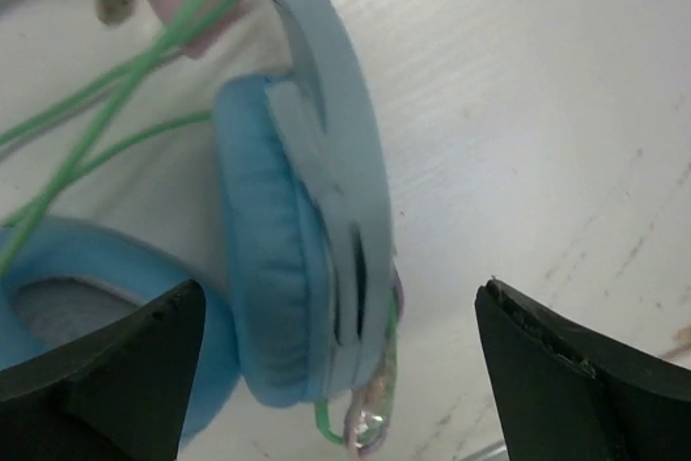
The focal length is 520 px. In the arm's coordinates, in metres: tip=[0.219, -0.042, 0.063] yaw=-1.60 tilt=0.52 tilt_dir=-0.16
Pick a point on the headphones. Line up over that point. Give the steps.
Headphones: at (301, 325)
Spot straight below the gripper: (339, 286)
Offset right in the image ≈ -0.012 m
Offset up in the image ≈ -0.013 m
Image right, in the arm's axes = (cos(yaw), sin(yaw)) = (cos(-1.60), sin(-1.60)) = (-0.029, -1.000)
Image up, in the arm's axes = (-sin(yaw), cos(yaw)) = (1.000, -0.029)
Move = offset right × image right + offset up × image up = -0.012 × (-0.029, -1.000) + (-0.013) × (1.000, -0.029) = (-0.013, 0.012) m
New position = tip + move = (0.219, -0.042) + (-0.013, 0.012) = (0.206, -0.030) m
Length of the move = √((-0.013)² + 0.012²) = 0.018 m
Lined up to begin with (within 0.02 m)? 0.018 < 0.02, so yes
